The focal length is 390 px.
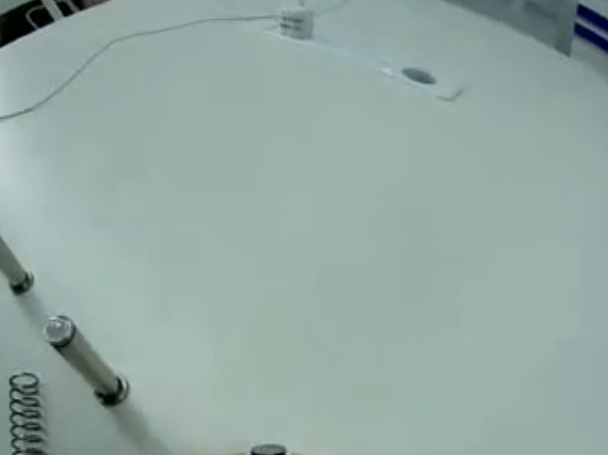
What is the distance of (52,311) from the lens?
180 mm

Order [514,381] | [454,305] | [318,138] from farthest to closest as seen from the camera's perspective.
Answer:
[318,138] > [454,305] > [514,381]

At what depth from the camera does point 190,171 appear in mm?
265

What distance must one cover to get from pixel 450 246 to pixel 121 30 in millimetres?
553

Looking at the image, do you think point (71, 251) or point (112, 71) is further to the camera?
point (112, 71)

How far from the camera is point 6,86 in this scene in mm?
387

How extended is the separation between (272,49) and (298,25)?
5.1 cm

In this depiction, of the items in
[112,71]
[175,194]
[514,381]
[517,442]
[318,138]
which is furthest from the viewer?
[112,71]

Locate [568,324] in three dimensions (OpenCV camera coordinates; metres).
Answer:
(0.168, 0.055, 0.201)

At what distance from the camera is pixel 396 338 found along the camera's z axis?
188 millimetres

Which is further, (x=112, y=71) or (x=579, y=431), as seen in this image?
(x=112, y=71)

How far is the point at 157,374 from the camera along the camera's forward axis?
0.537 feet

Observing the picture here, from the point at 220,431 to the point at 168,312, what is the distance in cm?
6.8

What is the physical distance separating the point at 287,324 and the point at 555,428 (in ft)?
0.51

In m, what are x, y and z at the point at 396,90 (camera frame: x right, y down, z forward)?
(0.097, -0.143, 0.383)

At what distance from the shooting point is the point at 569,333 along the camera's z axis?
0.20 metres

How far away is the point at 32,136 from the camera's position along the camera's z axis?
297 millimetres

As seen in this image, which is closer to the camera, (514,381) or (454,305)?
(514,381)

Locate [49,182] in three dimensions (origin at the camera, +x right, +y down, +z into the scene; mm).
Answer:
(-191, -39, 252)

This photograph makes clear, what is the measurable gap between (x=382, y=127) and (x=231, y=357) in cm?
23.4

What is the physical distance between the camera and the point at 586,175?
0.33m

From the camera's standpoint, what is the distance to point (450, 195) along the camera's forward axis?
270 millimetres

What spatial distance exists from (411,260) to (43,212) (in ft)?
0.81
